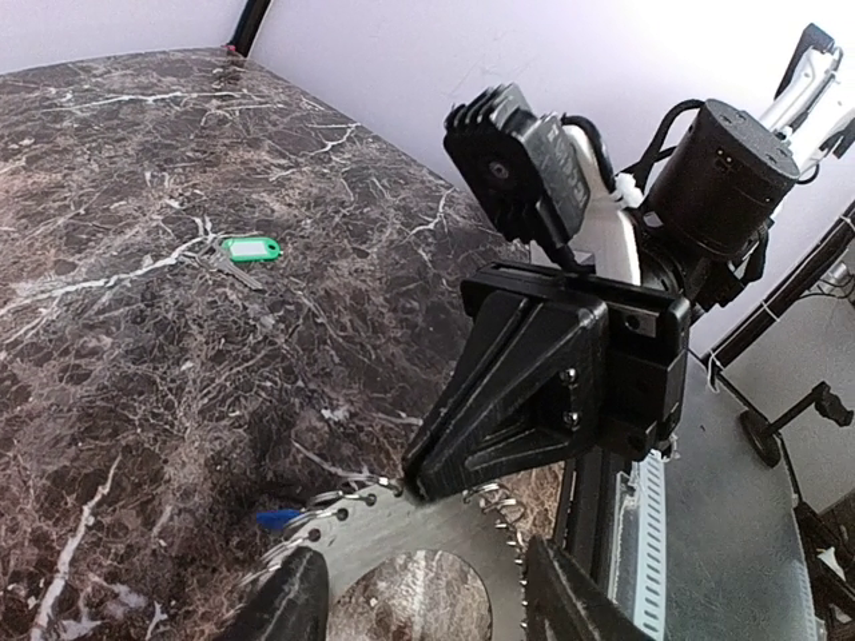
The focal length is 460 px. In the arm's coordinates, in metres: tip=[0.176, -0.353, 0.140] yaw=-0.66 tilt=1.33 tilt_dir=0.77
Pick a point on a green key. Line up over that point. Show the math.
Green key: pixel (245, 250)
Going straight down, the gripper lands at: (284, 639)
Gap right in the image ≈ -0.083 m
Gap up in the image ≈ 0.251 m
Image right, in the arm's axes = (cos(yaw), sin(yaw)) = (cos(-0.66), sin(-0.66)) = (0.790, -0.613)
Image up, in the arm's axes = (-sin(yaw), cos(yaw)) = (0.613, 0.790)
Move = gap right · image right + gap up · image up = -0.083 · (0.790, -0.613) + 0.251 · (0.613, 0.790) = (0.088, 0.249) m
Target = tip + move = (0.176, -0.353) + (0.088, 0.249) = (0.264, -0.104) m
Distance to move = √(0.088² + 0.249²) = 0.264 m
Lined up before the move (within 0.02 m)? 0.264 ≥ 0.02, so no
